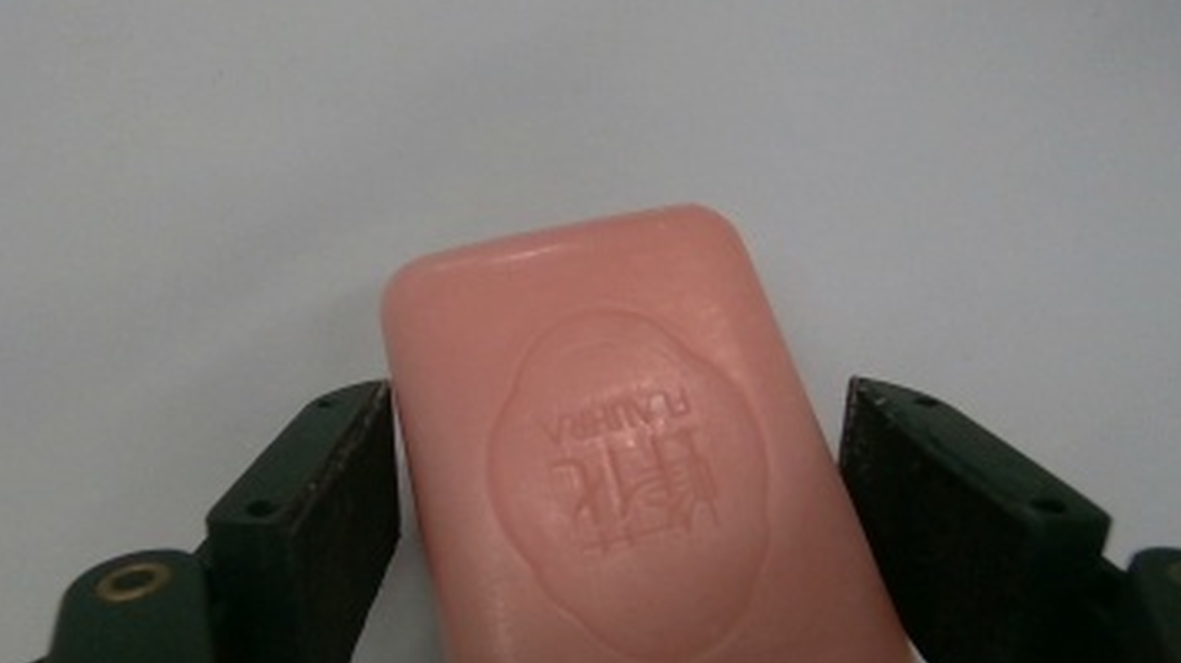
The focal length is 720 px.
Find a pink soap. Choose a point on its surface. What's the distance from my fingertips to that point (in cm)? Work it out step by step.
Where the fingertips would meet: pixel (605, 436), depth ~ 11.4 cm
Pink soap: pixel (678, 651), depth ~ 7.9 cm
Ahead = object depth - fingertip depth = 7.9 - 11.4 = -3.5 cm
Right of the fingertips ~ 0.5 cm
Down from the fingertips ~ 2.1 cm
Total distance = sqrt(ahead**2 + right**2 + down**2) = sqrt((-3.5)**2 + 0.5**2 + 2.1**2) = 4.1 cm
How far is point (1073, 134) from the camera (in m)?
0.140
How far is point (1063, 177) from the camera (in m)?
0.136
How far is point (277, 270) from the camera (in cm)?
12.9
